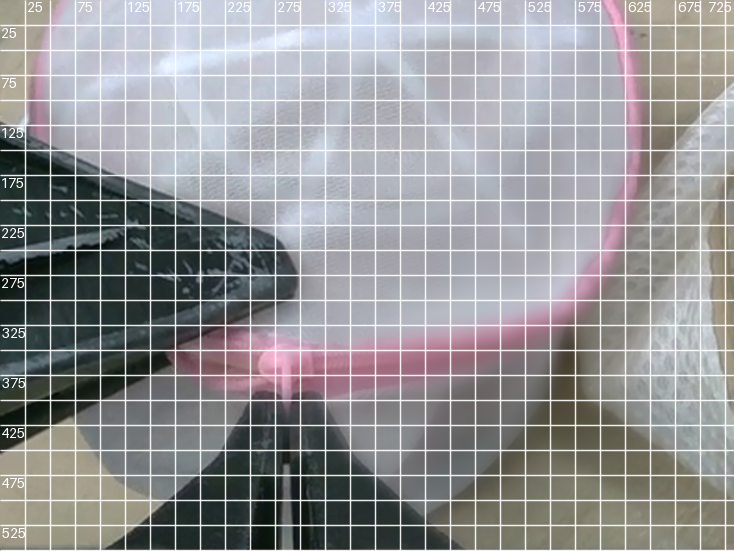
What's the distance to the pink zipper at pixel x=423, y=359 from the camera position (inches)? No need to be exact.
7 in.
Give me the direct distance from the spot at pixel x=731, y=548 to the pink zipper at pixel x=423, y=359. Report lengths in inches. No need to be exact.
5 in.
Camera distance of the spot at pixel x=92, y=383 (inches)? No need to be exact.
6 in.
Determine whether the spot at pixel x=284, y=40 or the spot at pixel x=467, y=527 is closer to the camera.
The spot at pixel x=284, y=40.
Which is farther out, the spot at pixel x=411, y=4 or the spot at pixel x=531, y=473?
The spot at pixel x=531, y=473.
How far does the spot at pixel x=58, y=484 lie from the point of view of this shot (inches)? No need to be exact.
12 in.
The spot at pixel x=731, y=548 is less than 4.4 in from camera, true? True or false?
False.
